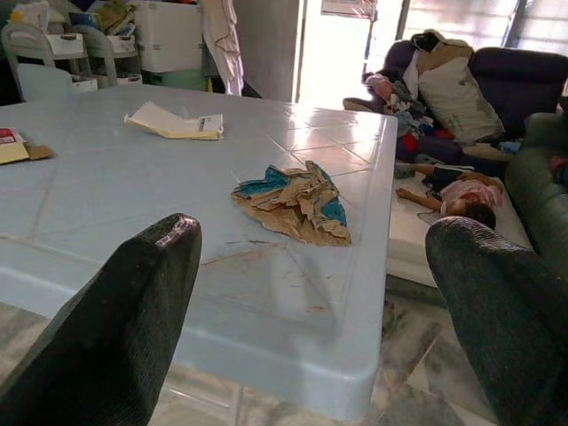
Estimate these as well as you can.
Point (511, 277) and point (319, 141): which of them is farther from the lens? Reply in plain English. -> Of point (511, 277) and point (319, 141), the camera is farther from point (319, 141).
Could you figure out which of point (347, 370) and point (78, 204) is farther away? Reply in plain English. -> Ranking point (347, 370) and point (78, 204) by depth, the farther comes out as point (78, 204).
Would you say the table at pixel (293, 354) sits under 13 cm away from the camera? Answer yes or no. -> no
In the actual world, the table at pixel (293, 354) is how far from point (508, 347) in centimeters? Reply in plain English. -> The Euclidean distance from the table at pixel (293, 354) to point (508, 347) measures 17.2 cm.
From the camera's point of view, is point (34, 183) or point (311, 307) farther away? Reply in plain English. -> When point (311, 307) and point (34, 183) are compared by camera distance, the farther is point (34, 183).
